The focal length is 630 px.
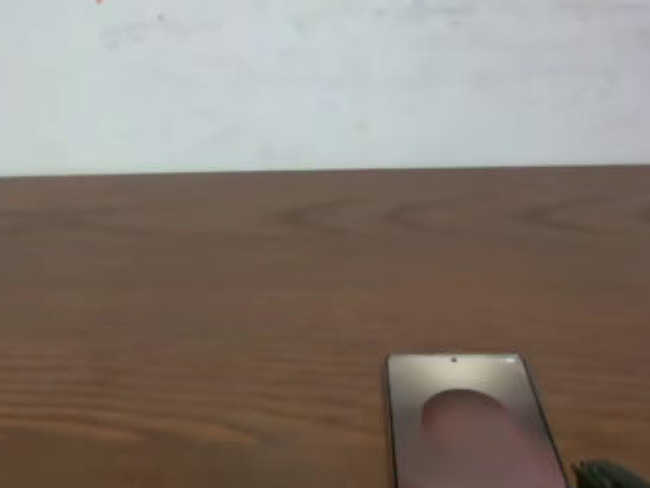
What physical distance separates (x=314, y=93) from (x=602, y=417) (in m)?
0.371

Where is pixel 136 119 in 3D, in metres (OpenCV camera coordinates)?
(-0.181, -0.119, 0.590)

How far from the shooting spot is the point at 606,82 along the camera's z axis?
1.926 ft

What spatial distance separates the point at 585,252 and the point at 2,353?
40.9cm

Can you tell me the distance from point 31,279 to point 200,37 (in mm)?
259

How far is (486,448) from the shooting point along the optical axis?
0.310 metres

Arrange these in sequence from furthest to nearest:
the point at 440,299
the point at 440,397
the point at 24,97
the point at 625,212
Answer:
1. the point at 24,97
2. the point at 625,212
3. the point at 440,299
4. the point at 440,397

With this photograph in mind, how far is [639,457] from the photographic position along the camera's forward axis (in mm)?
310

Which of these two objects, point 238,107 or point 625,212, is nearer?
point 625,212

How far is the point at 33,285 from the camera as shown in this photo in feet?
1.439

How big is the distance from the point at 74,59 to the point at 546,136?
440 millimetres

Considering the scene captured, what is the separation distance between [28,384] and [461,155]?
434 mm

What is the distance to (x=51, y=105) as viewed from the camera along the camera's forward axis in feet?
1.910

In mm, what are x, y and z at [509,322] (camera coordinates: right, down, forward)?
(114, 49, 404)

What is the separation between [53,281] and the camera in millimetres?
444

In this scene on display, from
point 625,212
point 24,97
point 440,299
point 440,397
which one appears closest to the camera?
point 440,397

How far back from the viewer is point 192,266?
0.463 m

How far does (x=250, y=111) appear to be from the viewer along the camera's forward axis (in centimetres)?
58.9

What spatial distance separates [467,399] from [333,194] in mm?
275

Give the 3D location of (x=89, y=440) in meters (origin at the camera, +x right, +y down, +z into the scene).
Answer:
(-0.122, 0.102, 0.311)

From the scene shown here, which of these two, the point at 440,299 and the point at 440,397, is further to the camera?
the point at 440,299

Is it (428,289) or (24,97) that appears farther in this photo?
(24,97)

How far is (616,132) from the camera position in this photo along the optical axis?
0.609 metres
